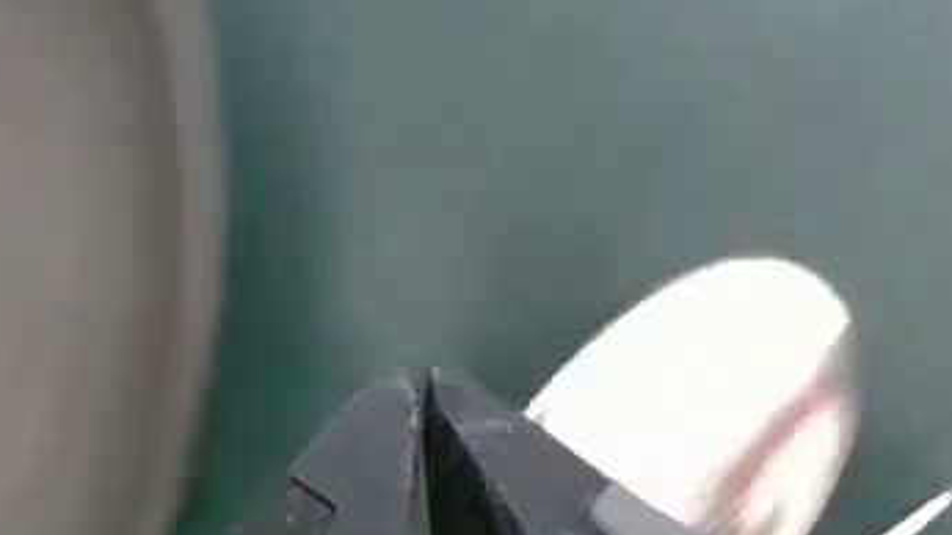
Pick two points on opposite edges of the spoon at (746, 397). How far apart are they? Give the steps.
True size ≈ 4.2 cm
Opposite edges: (621, 315), (846, 464)
Size in the image = √((846 - 621)² + (464 - 315)²) = 270 px
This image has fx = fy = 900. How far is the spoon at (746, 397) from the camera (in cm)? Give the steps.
Depth = focal length × true size / size in the image = 900 × 4.2 / 270 = 14.0 cm
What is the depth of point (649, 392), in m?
0.13
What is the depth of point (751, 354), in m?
0.14
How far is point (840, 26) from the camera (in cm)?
14.9
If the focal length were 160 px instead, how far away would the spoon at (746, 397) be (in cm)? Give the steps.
Depth = focal length × true size / size in the image = 160 × 4.2 / 270 = 2.5 cm
